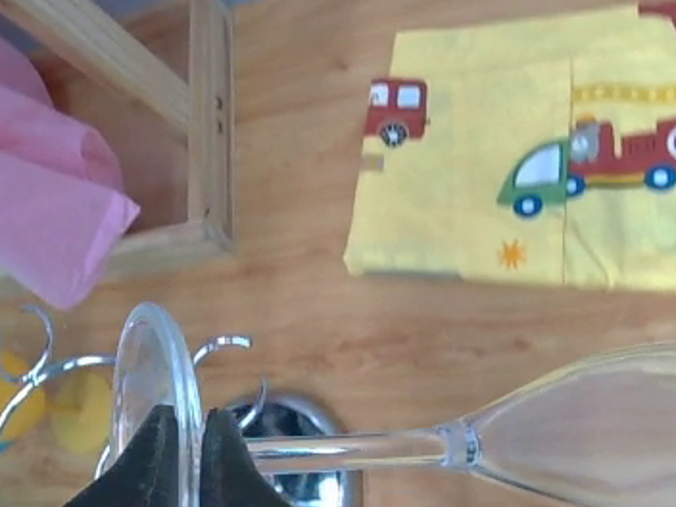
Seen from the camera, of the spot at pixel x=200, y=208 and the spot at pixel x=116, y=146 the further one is the spot at pixel x=116, y=146.
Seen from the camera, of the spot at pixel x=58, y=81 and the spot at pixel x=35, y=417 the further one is the spot at pixel x=58, y=81.
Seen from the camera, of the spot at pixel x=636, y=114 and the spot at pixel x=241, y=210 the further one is the spot at pixel x=241, y=210.
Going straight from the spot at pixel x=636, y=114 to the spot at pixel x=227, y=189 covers 314 mm.
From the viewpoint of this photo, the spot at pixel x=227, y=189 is 651 mm away.
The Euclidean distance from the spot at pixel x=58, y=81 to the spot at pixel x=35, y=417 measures 377 mm.
